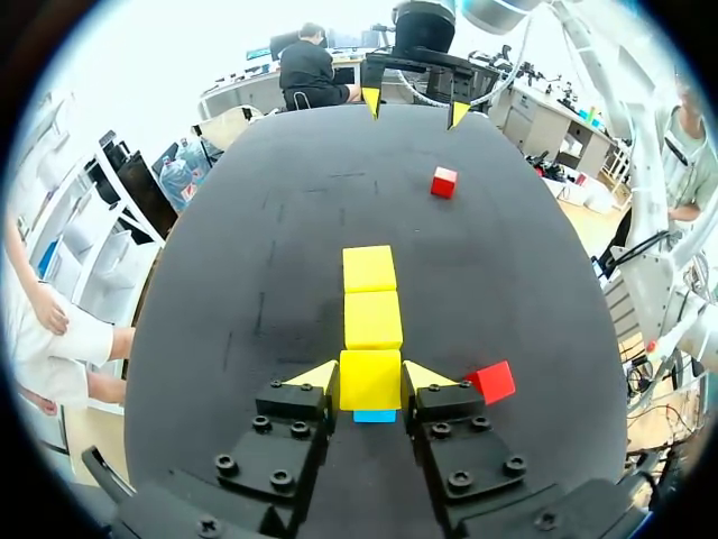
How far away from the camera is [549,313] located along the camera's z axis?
0.701 ft

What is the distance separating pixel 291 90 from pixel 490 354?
1903mm

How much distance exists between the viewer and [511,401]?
6.68 inches

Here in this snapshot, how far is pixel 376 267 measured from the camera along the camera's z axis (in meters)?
0.142

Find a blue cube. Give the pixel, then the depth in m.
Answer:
(374, 416), 0.147 m

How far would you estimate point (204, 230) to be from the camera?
28.9 cm

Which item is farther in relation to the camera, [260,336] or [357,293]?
[260,336]

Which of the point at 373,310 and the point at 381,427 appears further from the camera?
the point at 381,427

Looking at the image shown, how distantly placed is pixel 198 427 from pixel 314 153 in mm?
446

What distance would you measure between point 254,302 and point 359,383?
0.175 m

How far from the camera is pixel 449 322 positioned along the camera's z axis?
8.50 inches

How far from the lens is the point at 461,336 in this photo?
208mm

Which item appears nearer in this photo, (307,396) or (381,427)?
(307,396)

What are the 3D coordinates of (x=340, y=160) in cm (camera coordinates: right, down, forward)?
(-4.9, -19.3, 36.4)

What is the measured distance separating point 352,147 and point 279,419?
0.428 metres

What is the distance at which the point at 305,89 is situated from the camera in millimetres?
1269

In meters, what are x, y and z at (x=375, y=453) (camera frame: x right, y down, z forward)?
(0.005, 0.148, 0.155)

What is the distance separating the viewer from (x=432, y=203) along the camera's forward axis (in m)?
0.303
